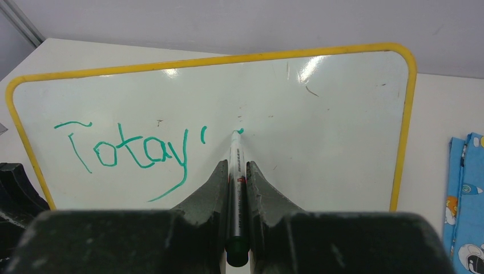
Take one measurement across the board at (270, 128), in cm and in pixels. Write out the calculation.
Physical size ≈ 34.3 cm
Opposite edges: (18, 131), (407, 127)
Size in pixels = √((407 - 18)² + (131 - 127)²) = 389 px
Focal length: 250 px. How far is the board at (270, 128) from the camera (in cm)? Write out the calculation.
Distance = focal length · physical size / size in pixels = 250 · 34.3 / 389 = 22.0 cm
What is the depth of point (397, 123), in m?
0.195
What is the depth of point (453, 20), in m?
0.437
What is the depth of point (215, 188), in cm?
10.0
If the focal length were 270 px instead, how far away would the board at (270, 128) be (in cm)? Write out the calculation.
Distance = focal length · physical size / size in pixels = 270 · 34.3 / 389 = 23.8 cm
